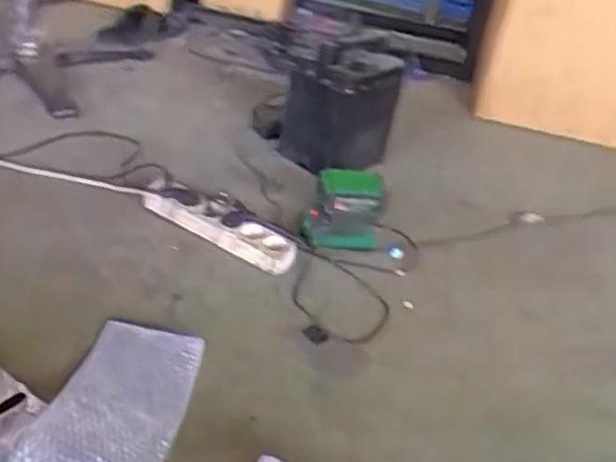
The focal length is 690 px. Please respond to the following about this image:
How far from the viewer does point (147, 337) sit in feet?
2.979

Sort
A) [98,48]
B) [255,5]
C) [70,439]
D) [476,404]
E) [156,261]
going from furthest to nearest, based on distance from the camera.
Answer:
[255,5]
[98,48]
[156,261]
[476,404]
[70,439]

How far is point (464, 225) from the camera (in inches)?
53.24

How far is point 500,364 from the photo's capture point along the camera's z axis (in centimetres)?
102.2

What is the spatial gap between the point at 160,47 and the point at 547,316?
1.166 m

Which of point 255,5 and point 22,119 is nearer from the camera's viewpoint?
point 22,119

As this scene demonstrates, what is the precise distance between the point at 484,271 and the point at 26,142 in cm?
95.7

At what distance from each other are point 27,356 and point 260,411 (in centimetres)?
31.3

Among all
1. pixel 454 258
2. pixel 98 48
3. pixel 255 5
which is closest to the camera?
pixel 454 258

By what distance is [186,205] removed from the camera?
112.7 centimetres

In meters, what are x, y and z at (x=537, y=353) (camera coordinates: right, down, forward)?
(0.345, 0.185, 1.056)

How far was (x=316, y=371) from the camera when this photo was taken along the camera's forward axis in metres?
0.936

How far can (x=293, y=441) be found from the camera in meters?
0.837

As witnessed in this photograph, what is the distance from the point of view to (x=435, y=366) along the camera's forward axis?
3.303 ft

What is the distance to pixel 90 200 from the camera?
1194 millimetres

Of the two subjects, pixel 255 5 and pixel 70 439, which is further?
pixel 255 5

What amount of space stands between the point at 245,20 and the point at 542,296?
1145 millimetres

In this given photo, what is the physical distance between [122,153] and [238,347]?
541 millimetres

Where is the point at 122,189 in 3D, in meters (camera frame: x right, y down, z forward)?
(-0.321, -0.073, 1.180)

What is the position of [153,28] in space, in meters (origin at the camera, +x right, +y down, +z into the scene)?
(-0.402, -0.526, 1.772)

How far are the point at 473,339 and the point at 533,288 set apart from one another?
202 mm

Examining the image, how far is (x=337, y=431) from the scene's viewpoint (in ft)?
2.827

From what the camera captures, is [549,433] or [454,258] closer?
[549,433]
